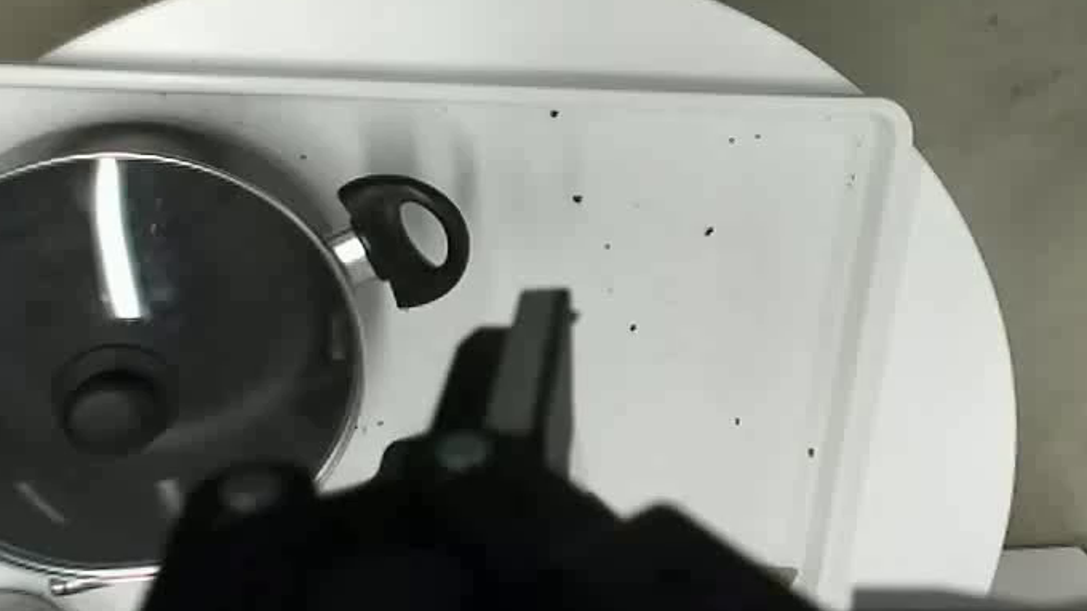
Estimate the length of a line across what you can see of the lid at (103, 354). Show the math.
True span ≈ 19.7 cm
Opposite edges: (3, 175), (174, 479)
Apparent span = √((174 − 3)² + (479 − 175)²) = 349 px
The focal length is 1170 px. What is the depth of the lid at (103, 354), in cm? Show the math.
Depth = focal length × true span / apparent span = 1170 × 19.7 / 349 = 66.0 cm
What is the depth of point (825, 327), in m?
0.85
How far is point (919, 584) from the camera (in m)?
0.93
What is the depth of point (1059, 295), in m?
1.94
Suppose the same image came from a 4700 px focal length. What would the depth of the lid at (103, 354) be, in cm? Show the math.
Depth = focal length × true span / apparent span = 4700 × 19.7 / 349 = 265.3 cm
